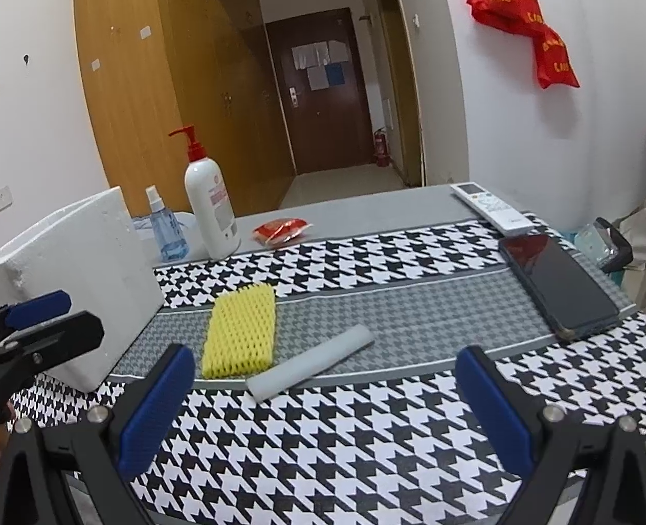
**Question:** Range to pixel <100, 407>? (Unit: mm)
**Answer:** 64

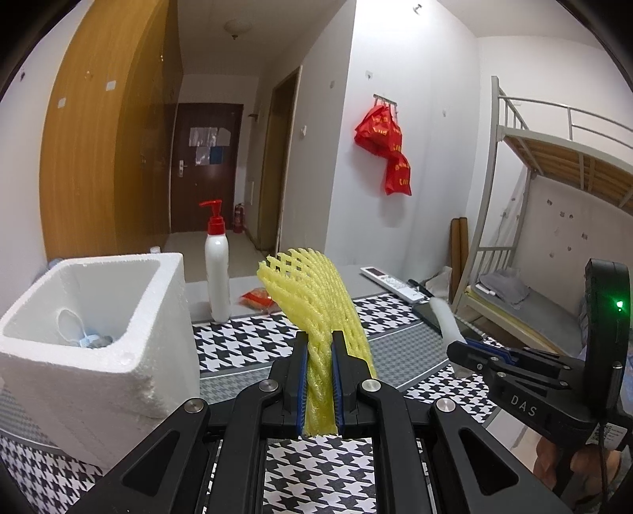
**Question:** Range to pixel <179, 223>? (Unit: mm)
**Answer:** 3301

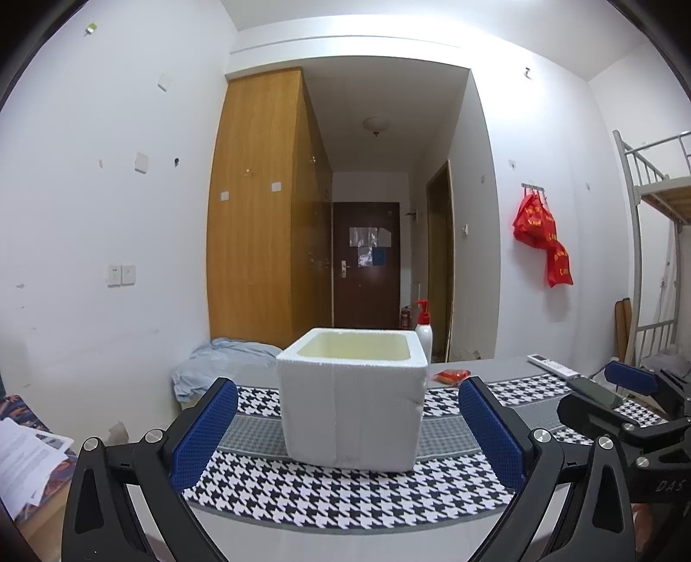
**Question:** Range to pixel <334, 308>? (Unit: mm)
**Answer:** 4161

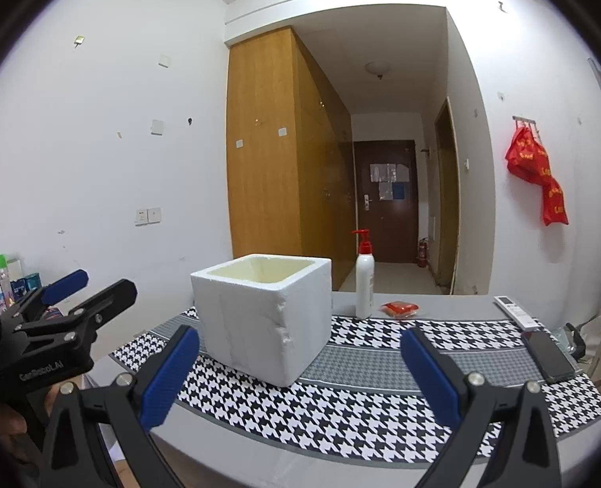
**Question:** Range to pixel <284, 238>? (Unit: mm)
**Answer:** 1705

